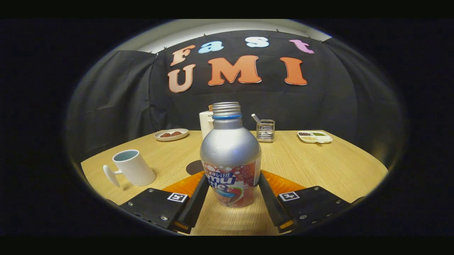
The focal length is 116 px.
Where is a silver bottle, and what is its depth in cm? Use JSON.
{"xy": [231, 152], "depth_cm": 10.2}
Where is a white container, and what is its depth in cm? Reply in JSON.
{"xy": [206, 123], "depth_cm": 47.4}
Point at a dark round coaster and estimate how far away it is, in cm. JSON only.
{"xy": [194, 166], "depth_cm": 30.3}
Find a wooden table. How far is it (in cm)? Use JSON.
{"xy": [319, 166], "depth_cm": 23.6}
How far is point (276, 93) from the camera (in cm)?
70.8
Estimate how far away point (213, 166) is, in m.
0.107
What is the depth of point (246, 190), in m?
0.121
